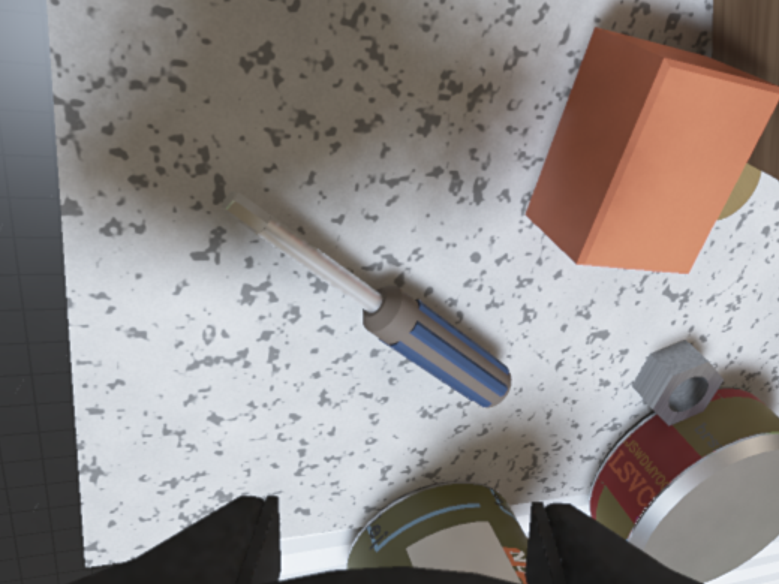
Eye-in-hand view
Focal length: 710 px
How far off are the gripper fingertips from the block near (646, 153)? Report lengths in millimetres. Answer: The block near (646, 153) is 102 mm away.
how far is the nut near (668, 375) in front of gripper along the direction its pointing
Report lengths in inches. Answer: The nut near (668, 375): 4.5 in.
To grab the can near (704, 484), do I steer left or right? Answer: It's right for the can near (704, 484).
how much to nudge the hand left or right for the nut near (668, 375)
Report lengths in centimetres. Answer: 9.0 cm to the right or so.
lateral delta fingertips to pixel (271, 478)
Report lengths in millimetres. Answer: Something like 44 mm to the left.
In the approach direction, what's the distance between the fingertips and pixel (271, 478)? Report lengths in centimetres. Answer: 8.6 cm forward.
